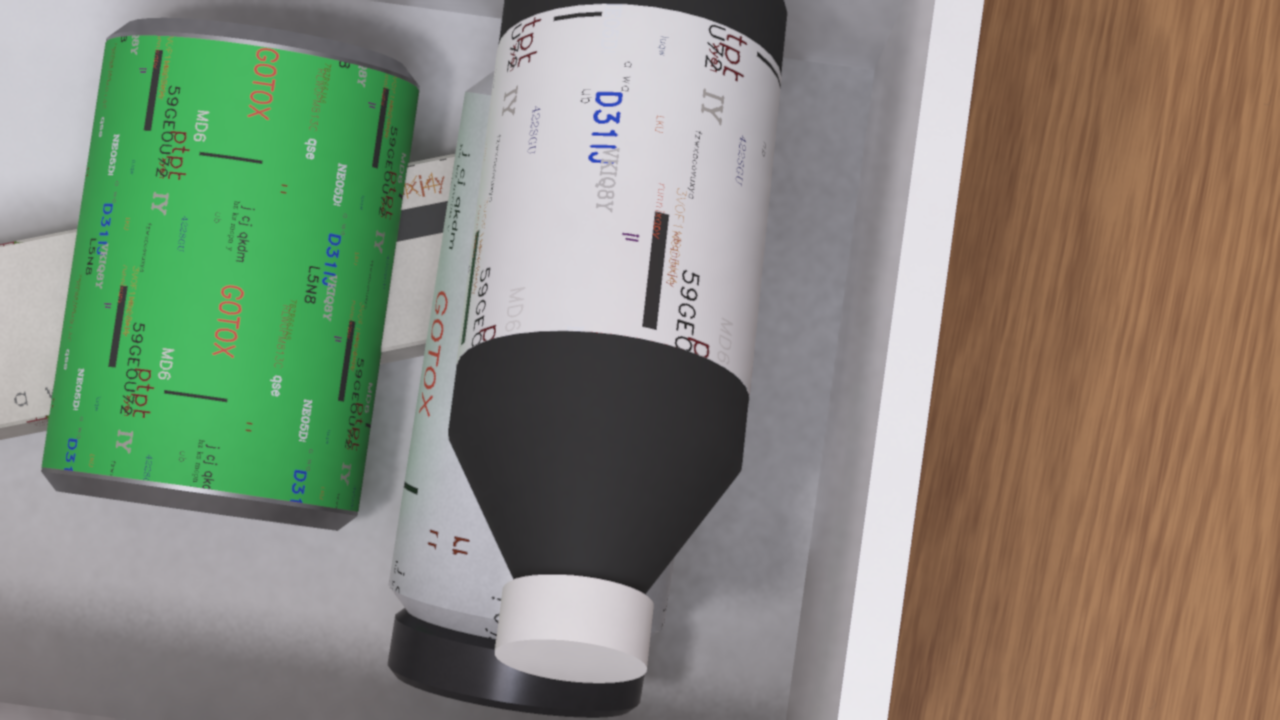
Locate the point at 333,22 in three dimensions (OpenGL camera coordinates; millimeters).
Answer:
(-75, 83, -864)

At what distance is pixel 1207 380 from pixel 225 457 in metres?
0.244

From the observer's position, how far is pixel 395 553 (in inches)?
31.12

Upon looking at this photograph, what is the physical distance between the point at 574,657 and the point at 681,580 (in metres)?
0.171

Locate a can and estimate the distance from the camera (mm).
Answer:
(231, 272), 786 mm

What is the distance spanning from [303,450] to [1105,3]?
232 mm

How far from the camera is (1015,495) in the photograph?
85.9 cm

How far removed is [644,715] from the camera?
85.2 cm

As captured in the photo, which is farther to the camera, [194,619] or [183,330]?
[194,619]

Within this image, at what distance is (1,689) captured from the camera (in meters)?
0.853

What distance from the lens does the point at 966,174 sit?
864mm

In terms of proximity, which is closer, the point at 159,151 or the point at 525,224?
the point at 525,224

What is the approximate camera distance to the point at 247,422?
0.785 metres

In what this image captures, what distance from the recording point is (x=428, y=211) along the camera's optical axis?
82.3 centimetres

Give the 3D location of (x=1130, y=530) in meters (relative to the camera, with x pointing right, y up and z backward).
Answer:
(0.120, -0.042, -0.858)

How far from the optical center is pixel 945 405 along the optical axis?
0.860 metres

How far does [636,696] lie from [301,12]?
195 millimetres

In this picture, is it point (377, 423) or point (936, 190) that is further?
point (377, 423)
